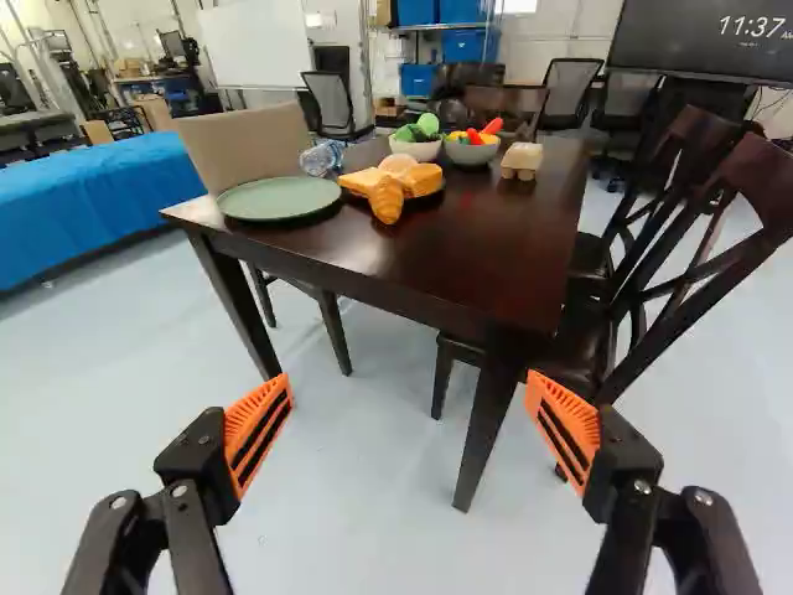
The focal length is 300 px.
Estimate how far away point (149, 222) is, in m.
1.84
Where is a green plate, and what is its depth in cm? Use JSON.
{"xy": [280, 198], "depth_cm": 64.8}
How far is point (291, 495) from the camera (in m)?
0.85
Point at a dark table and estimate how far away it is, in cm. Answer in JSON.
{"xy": [496, 254], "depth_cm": 46.6}
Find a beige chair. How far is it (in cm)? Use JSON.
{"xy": [248, 143], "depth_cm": 104.8}
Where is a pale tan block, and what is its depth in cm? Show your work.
Position in the image: (522, 160)
Edge pixels: (501, 160), (540, 163)
Apparent size = sqrt((540 - 501)^2 + (163 - 160)^2) = 39 px
True size: about 9.4 cm
Distance from the camera = focal length * true size / apparent size = 300 * 9.4 / 39 = 72.3 cm
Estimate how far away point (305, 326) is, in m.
1.39
